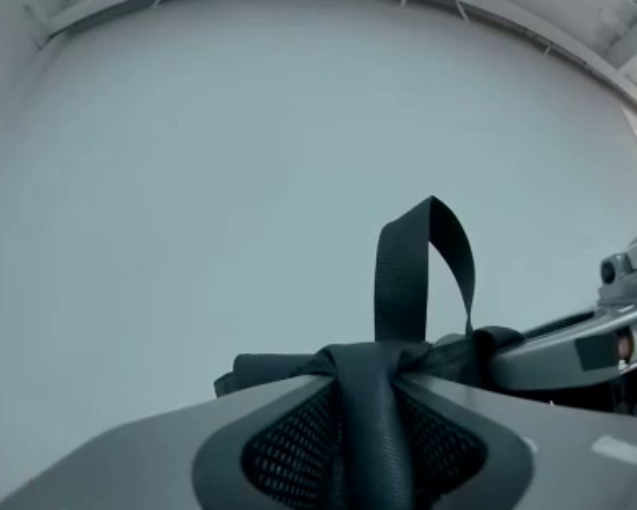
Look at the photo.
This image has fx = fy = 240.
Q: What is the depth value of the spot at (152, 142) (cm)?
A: Somewhere near 71 cm.
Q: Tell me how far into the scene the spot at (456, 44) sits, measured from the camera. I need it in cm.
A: The depth is 88 cm.
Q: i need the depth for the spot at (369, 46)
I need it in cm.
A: Maybe 84 cm.
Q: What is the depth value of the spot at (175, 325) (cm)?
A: I'd estimate 58 cm.
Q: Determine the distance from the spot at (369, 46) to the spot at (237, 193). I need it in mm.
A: About 837 mm apart.
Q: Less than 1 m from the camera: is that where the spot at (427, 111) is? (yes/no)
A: Yes.
